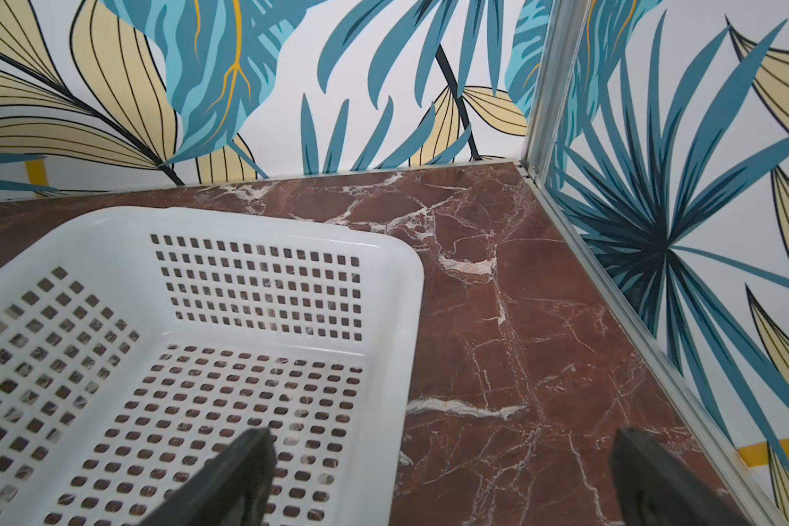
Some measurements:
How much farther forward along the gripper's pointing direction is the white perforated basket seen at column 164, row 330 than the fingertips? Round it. 18cm.
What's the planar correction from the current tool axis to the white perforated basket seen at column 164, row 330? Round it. Left: 24cm, down: 11cm.
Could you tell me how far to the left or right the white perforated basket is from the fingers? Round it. Left: 24cm.
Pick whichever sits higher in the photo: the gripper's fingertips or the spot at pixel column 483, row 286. The spot at pixel column 483, row 286.
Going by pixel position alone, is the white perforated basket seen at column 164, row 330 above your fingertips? Yes.
